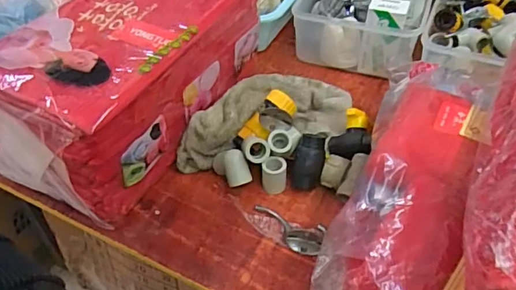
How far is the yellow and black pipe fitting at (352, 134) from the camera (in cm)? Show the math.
Opposite edges: (349, 108), (349, 159)
True span ~ 6.0 cm
Span in pixels = 159 - 108 = 51 px
Focal length ~ 460 px
Distance = focal length * true span / span in pixels = 460 * 6.0 / 51 = 54.1 cm
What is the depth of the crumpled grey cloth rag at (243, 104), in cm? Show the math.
Opposite edges: (177, 148), (352, 101)
True span ~ 23.2 cm
Span in pixels = sqrt((352 - 177)**2 + (148 - 101)**2) = 181 px
Distance = focal length * true span / span in pixels = 460 * 23.2 / 181 = 59.0 cm
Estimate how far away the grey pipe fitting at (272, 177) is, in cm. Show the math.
Opposite edges: (273, 156), (273, 194)
True span ~ 4.3 cm
Span in pixels = 194 - 156 = 38 px
Distance = focal length * true span / span in pixels = 460 * 4.3 / 38 = 52.1 cm
